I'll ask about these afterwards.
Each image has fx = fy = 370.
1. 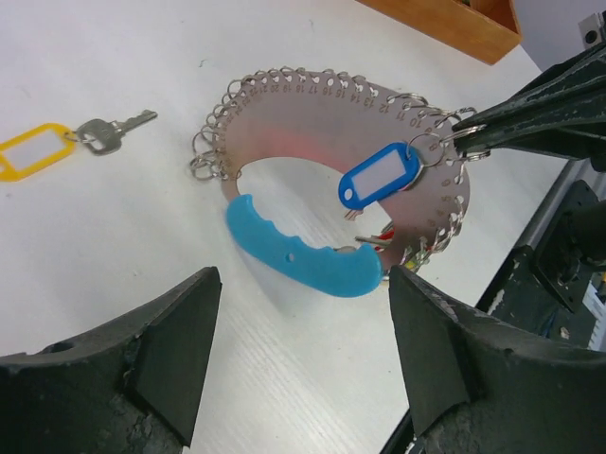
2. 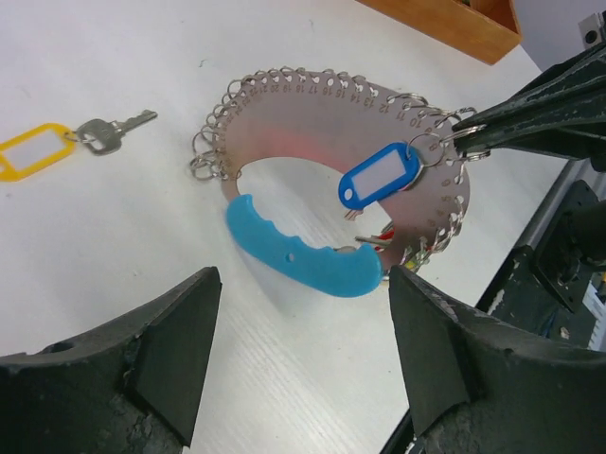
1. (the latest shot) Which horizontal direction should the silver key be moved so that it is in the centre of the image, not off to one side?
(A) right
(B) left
A
